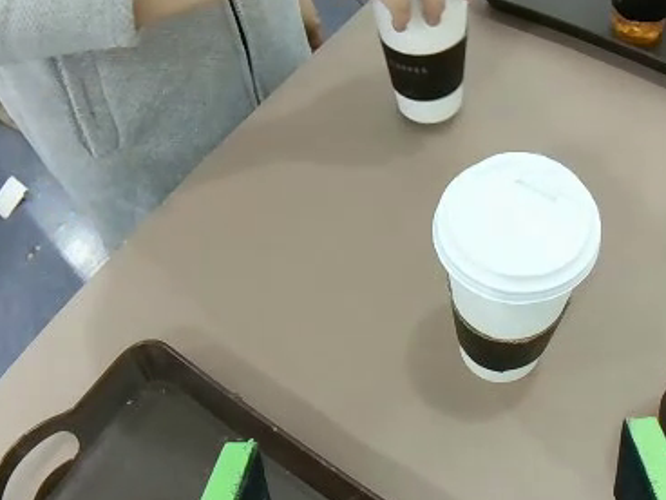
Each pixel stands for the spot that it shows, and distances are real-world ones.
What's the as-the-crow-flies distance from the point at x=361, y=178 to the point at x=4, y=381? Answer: Just about 14.3 inches.
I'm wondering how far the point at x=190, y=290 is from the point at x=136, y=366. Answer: I get 3.3 inches.
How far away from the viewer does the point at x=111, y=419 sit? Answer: Maybe 19.0 inches.
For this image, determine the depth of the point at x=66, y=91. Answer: The point at x=66, y=91 sits about 22.2 inches away.
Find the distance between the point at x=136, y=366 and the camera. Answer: Its depth is about 19.2 inches.
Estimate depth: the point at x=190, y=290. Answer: Approximately 21.3 inches.
